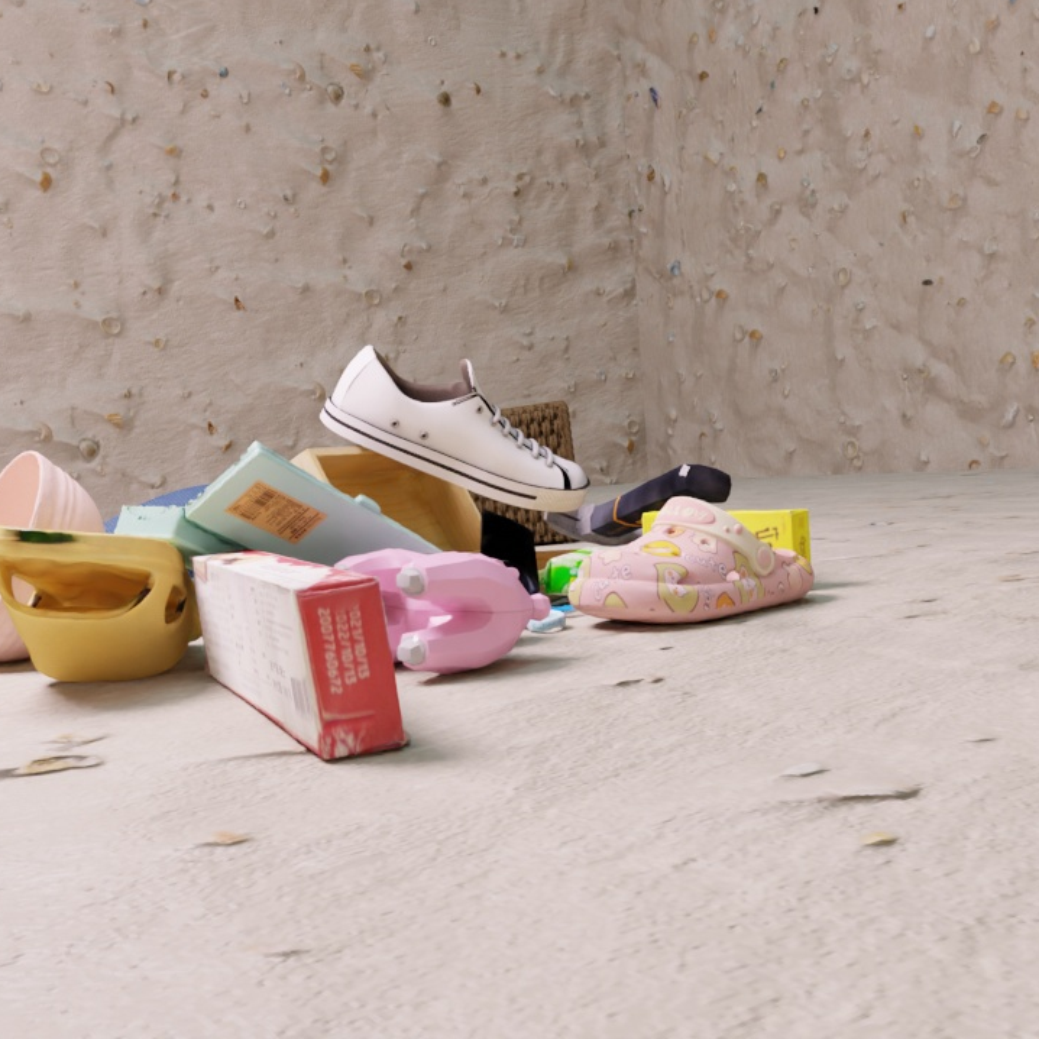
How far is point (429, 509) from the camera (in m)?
1.078
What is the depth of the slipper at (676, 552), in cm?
90.1
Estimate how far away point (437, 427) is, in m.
1.116
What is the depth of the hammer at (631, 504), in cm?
119.2
